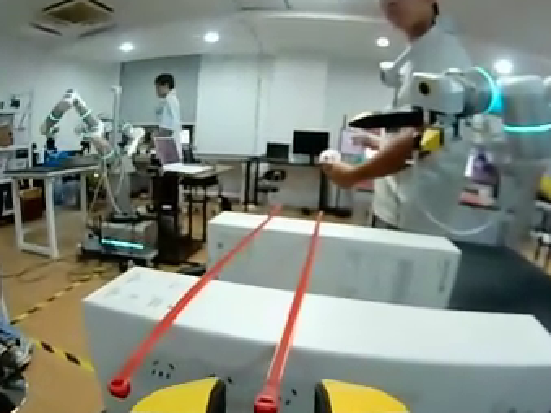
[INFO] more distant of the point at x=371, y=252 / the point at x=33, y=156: point at x=33, y=156
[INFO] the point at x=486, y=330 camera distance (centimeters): 15.9
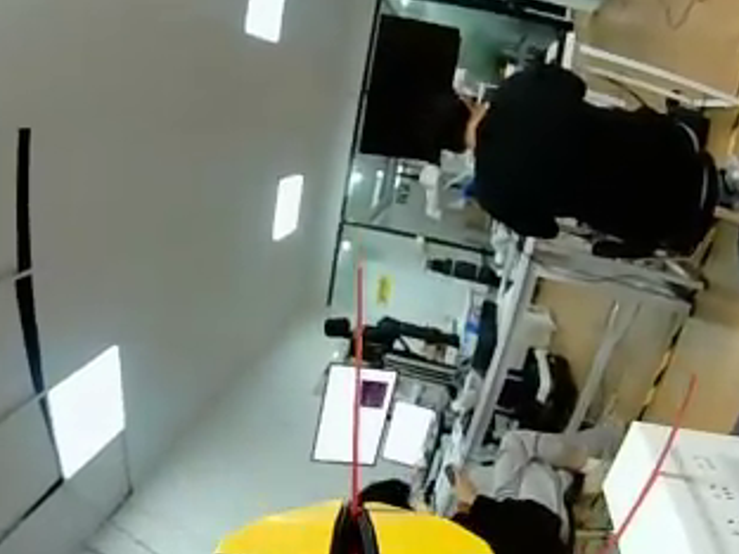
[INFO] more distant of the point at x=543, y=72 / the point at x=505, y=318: point at x=505, y=318
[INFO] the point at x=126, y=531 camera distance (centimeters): 258.1
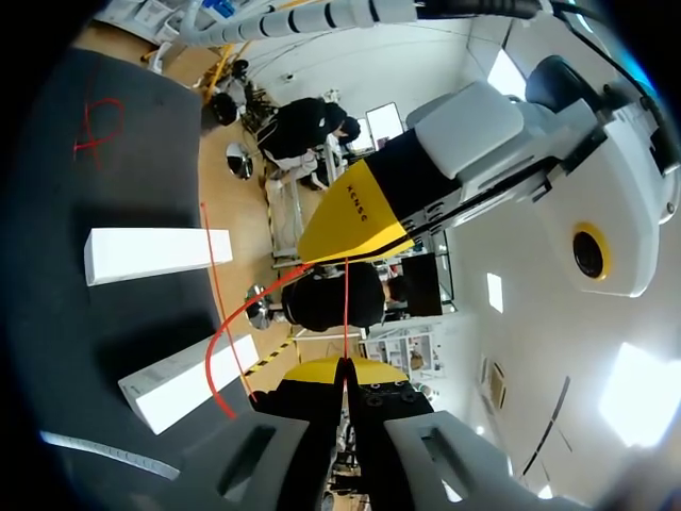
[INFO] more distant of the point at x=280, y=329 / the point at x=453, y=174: point at x=280, y=329
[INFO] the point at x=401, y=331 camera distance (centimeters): 456.4
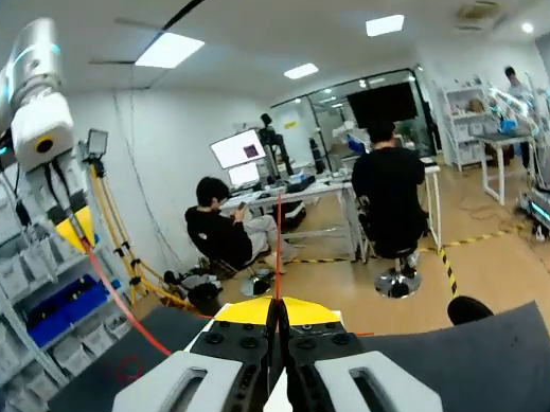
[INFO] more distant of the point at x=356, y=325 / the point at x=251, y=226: point at x=251, y=226
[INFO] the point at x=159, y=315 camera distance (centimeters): 66.7
